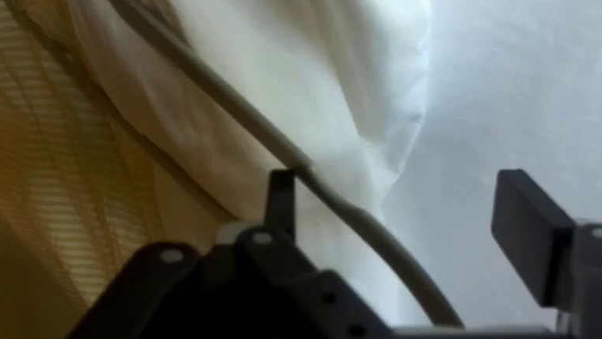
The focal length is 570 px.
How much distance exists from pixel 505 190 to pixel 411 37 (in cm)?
6.6

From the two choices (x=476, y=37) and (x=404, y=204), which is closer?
(x=476, y=37)

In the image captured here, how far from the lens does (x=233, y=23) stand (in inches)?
7.22

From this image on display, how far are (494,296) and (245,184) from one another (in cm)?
13.4

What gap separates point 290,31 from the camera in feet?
0.628

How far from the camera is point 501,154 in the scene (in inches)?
8.87

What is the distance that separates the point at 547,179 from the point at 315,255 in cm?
9.8

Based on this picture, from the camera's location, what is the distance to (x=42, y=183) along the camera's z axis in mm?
517

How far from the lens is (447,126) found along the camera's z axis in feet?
0.769

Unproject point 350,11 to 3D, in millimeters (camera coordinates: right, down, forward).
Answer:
(16, -50, 179)

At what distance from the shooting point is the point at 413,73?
0.208 meters

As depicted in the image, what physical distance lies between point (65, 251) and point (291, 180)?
17.37 inches

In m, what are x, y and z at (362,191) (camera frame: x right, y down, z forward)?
(0.025, 0.009, 0.234)

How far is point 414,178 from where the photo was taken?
0.858 ft

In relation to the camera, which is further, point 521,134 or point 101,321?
point 521,134

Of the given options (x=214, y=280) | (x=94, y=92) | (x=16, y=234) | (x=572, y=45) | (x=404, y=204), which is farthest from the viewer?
(x=16, y=234)

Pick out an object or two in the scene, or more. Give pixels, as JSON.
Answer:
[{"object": "grey coat hanger", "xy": [228, 101]}]

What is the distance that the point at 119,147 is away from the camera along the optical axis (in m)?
0.361
